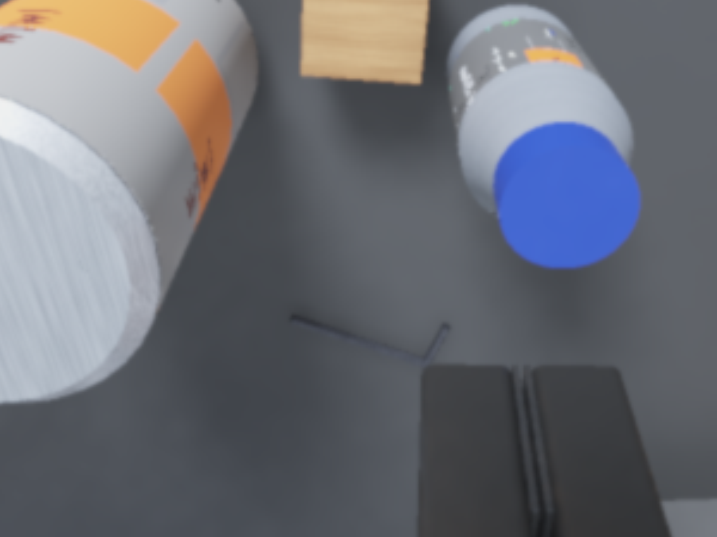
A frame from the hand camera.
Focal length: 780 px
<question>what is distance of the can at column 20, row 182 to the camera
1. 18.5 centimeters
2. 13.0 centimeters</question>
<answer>2</answer>
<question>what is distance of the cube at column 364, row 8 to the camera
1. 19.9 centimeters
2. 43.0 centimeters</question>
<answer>1</answer>
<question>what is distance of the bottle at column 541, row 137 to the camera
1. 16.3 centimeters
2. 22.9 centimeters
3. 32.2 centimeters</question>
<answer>1</answer>
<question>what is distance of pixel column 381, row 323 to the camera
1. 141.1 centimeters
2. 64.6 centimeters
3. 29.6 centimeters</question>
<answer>3</answer>
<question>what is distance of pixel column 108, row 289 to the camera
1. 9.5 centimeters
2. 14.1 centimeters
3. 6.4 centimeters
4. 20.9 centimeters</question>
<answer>2</answer>
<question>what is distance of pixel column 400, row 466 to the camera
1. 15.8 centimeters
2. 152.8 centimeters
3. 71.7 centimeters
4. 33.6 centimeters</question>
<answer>4</answer>
